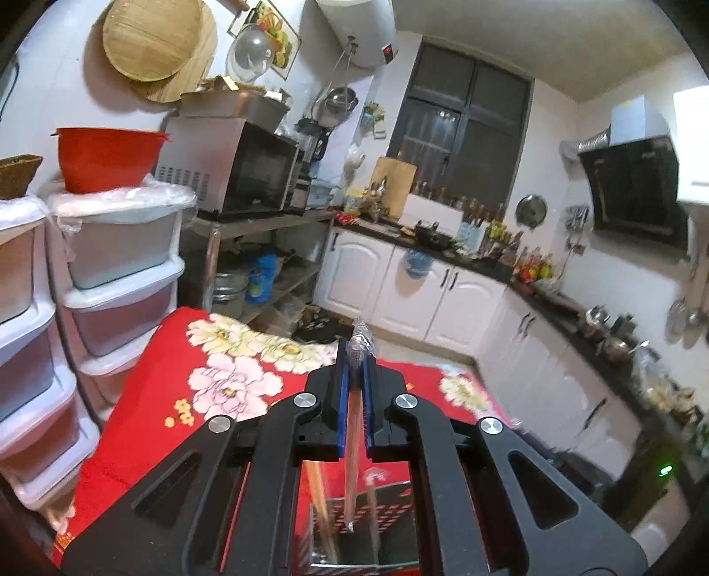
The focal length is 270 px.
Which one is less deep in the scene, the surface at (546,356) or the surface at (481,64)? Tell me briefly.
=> The surface at (546,356).
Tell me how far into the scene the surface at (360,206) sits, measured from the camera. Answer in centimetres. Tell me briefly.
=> Looks like 208 centimetres.
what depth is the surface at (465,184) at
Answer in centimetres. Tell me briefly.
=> Estimated at 211 centimetres.
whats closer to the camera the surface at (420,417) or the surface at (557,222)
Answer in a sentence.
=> It's the surface at (420,417).
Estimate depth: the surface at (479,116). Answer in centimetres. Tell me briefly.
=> Maybe 194 centimetres.
